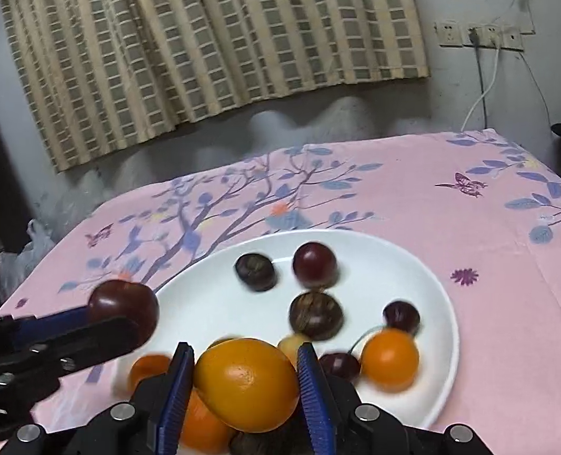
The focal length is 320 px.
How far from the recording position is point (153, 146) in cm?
112.1

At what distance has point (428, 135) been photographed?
1.841 feet

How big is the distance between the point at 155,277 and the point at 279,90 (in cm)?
72.3

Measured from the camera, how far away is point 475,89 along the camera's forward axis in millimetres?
873

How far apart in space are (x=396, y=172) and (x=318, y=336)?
13.12 inches

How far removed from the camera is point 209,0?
818mm

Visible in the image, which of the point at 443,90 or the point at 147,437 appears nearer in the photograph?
the point at 147,437

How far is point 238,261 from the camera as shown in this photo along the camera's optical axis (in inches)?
11.94

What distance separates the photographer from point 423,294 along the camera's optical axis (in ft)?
0.732

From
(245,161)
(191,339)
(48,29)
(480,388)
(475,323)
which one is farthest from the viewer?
(48,29)

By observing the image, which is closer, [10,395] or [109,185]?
[10,395]

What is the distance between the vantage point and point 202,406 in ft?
0.505

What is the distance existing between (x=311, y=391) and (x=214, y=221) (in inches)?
15.16

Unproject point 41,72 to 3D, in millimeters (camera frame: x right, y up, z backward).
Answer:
(-928, 679, -937)

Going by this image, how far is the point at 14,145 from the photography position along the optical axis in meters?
1.162

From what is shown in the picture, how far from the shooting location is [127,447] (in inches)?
2.26

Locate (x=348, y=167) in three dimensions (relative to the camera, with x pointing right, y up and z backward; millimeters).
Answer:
(112, 100, -524)

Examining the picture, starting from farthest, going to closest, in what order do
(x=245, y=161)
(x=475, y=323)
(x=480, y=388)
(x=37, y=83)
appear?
1. (x=37, y=83)
2. (x=245, y=161)
3. (x=475, y=323)
4. (x=480, y=388)

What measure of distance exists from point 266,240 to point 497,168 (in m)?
0.367

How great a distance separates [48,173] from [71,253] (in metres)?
1.052

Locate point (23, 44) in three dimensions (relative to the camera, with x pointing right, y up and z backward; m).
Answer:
(-1.006, 0.817, -0.860)

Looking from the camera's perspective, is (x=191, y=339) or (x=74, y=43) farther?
(x=74, y=43)

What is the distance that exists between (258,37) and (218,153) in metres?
0.443
